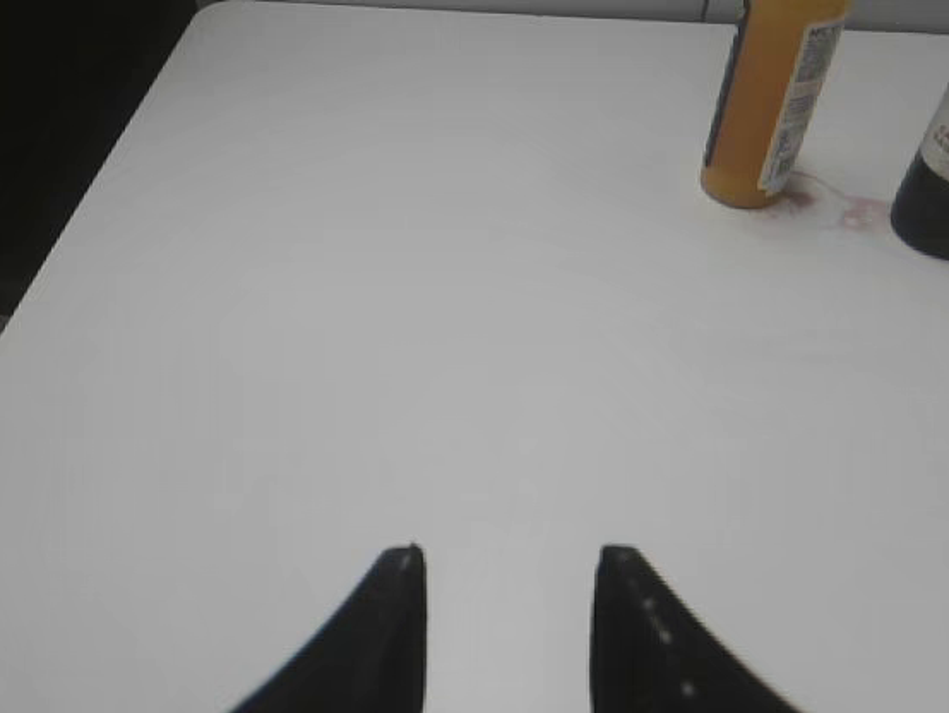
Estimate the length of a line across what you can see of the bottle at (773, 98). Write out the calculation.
Actual size ≈ 4.9 cm
Edge pixels: (723, 86), (813, 109)
Size in pixels = sqrt((813 - 723)^2 + (109 - 86)^2) = 93 px
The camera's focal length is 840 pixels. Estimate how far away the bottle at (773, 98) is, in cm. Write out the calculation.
Distance from the camera = focal length * actual size / size in pixels = 840 * 4.9 / 93 = 44.3 cm
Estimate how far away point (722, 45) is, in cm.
63.6
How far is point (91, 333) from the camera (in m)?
0.454
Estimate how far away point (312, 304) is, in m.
0.467
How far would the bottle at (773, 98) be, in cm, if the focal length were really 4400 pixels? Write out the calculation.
Distance from the camera = focal length * actual size / size in pixels = 4400 * 4.9 / 93 = 231.8 cm
